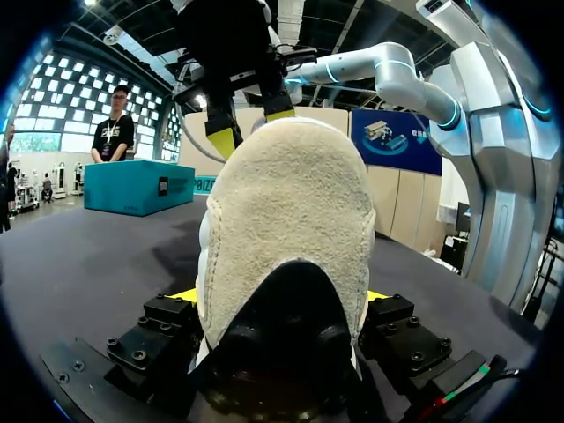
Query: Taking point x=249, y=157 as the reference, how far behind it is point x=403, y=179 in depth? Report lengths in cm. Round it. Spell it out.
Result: Two hundred centimetres
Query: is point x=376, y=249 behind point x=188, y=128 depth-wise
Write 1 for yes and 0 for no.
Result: 0
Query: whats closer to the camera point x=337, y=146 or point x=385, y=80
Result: Point x=337, y=146
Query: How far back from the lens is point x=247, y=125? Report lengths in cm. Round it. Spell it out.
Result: Two hundred twenty-five centimetres
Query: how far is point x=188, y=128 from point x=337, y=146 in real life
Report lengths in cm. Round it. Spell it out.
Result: Two hundred ninety-seven centimetres
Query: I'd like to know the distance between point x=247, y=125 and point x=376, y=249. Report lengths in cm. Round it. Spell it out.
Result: Two hundred thirty-eight centimetres
